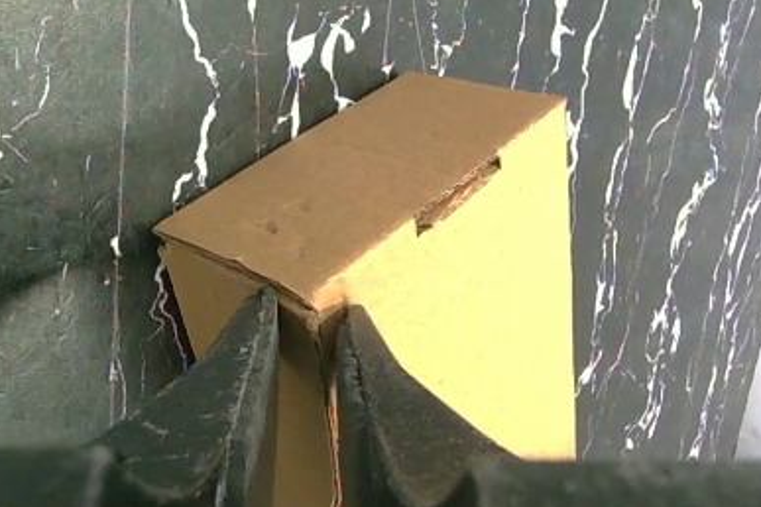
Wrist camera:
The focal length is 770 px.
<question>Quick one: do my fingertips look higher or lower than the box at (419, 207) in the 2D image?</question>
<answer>lower</answer>
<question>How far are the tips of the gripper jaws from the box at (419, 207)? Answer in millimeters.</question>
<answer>32 mm</answer>
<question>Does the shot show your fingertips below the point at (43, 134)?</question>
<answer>yes</answer>
